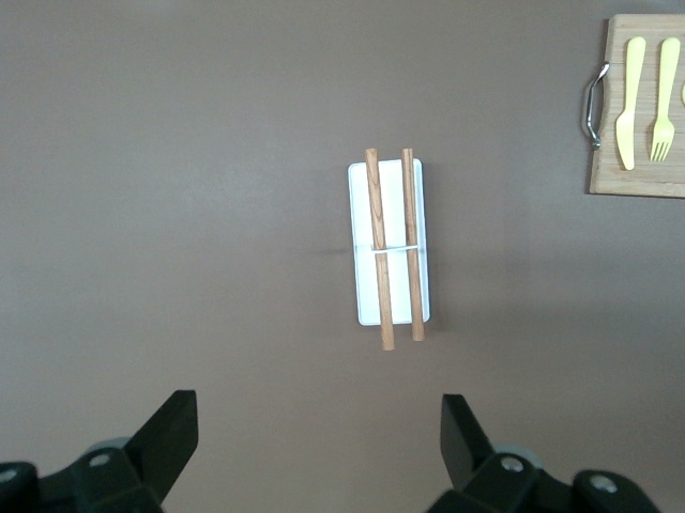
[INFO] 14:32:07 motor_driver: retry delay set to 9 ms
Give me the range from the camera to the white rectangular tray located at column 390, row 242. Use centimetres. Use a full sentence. The white rectangular tray located at column 390, row 242 is at a depth of 53.9 centimeters.
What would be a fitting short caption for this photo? Gripper above a tabletop
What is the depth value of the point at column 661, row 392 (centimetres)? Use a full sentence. Looking through the camera, the point at column 661, row 392 is about 61.5 centimeters away.
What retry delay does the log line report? 9 ms
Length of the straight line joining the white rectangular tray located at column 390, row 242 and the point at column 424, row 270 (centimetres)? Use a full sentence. Between the white rectangular tray located at column 390, row 242 and the point at column 424, row 270, the distance is 10.0 centimeters.
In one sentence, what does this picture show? Two black gripper fingers reach over a plain greyish-brown surface holding a white rectangular item with two wooden sticks on it, with part of a wooden board with pale utensils at the upper right.
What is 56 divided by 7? 8
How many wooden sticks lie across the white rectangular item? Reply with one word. Two
